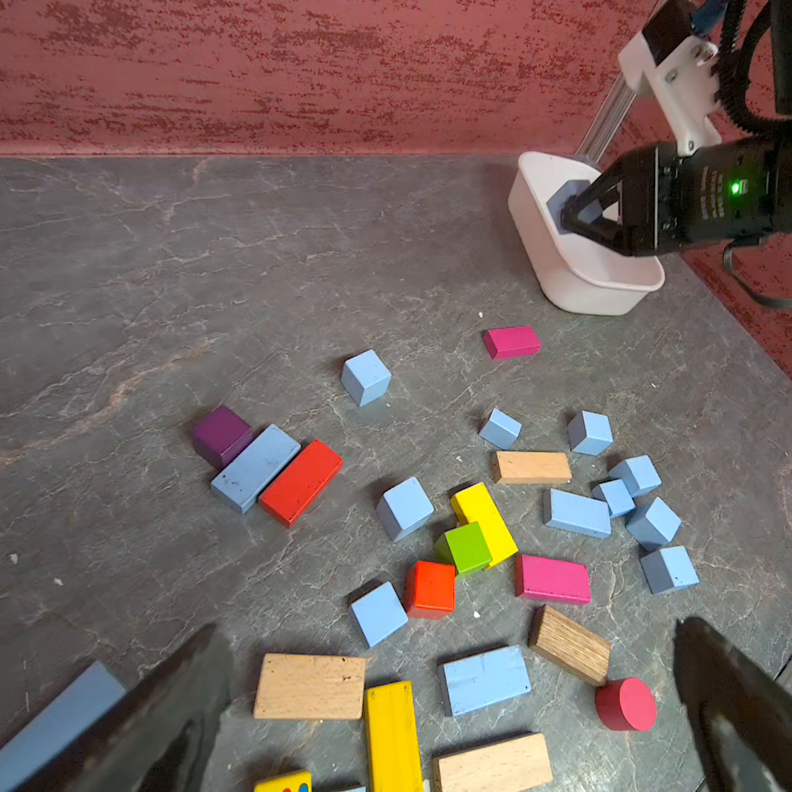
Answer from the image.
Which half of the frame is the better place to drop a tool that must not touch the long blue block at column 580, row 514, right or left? Left
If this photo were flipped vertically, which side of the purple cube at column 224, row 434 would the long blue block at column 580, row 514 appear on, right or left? Right
